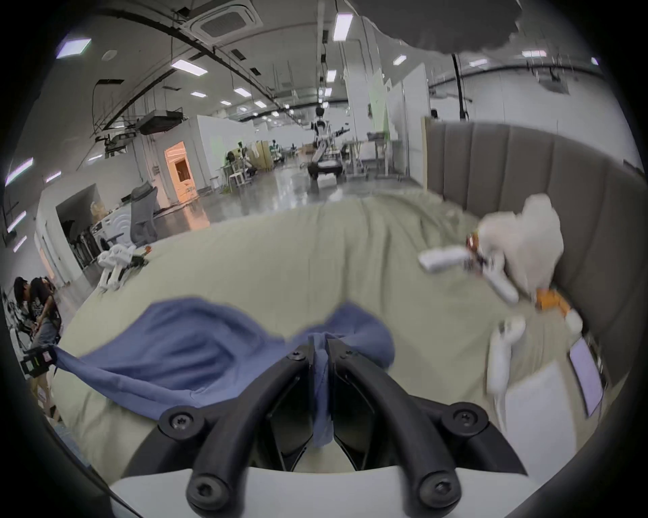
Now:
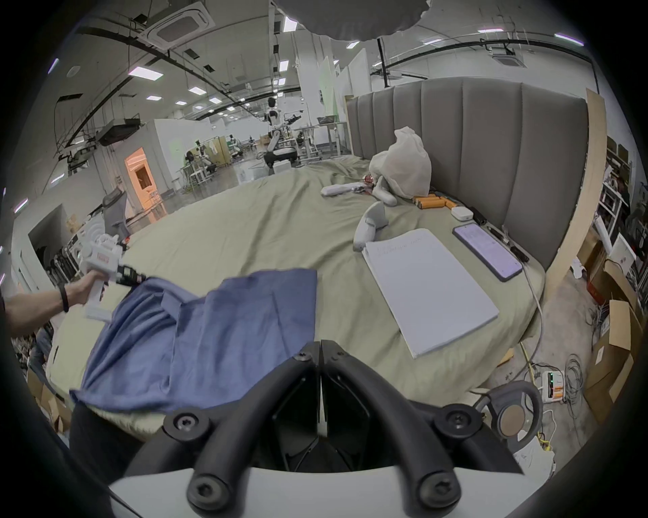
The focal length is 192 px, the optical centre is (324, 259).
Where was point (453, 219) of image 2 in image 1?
[567, 334]
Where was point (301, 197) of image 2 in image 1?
[389, 261]
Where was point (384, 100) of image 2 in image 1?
[494, 140]
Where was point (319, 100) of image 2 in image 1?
[366, 114]
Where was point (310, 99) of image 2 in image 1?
[357, 113]
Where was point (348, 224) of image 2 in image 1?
[474, 344]
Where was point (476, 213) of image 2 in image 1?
[583, 323]
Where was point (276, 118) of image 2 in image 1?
[324, 129]
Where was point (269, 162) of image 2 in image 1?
[312, 173]
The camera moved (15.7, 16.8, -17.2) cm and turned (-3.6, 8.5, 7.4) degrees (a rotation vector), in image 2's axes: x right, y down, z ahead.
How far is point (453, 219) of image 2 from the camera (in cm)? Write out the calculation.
In image 1: (567, 334)
Lens distortion: too large to triangulate
Depth by eye ≈ 38.5 cm
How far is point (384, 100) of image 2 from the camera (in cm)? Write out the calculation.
In image 1: (494, 140)
Lens distortion: too large to triangulate
Depth by eye ≈ 54.4 cm
